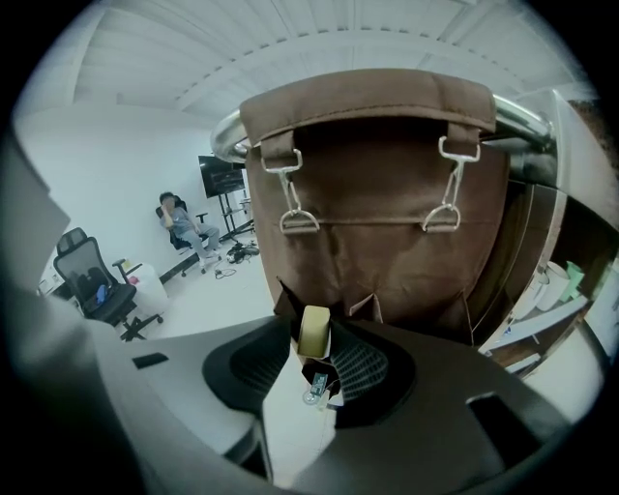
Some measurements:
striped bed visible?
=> No.
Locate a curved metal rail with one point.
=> (224,135)
